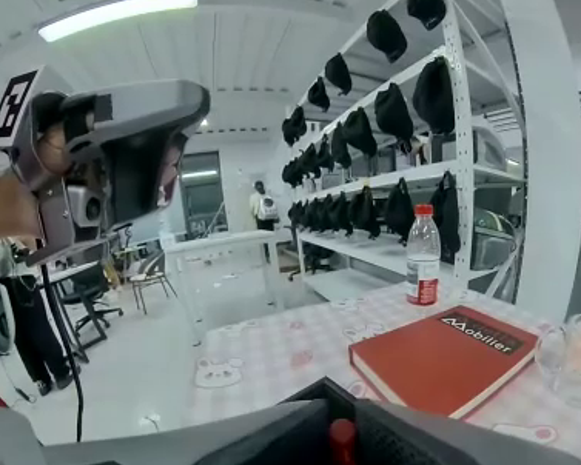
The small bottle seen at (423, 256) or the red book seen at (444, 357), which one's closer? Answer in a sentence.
Looking at the red book seen at (444, 357) and the small bottle seen at (423, 256), what sits nearer the lens is the red book.
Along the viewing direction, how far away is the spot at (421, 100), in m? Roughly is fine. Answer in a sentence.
From where the picture was taken, the spot at (421, 100) is about 0.69 m away.
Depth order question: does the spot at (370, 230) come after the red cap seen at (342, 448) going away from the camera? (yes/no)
Yes.
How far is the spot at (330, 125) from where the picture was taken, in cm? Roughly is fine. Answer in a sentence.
The distance between the lens and the spot at (330, 125) is 151 cm.
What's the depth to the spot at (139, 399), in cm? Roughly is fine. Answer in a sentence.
Relative to the camera, the spot at (139, 399) sits at a depth of 128 cm.
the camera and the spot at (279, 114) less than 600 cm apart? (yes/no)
Yes.
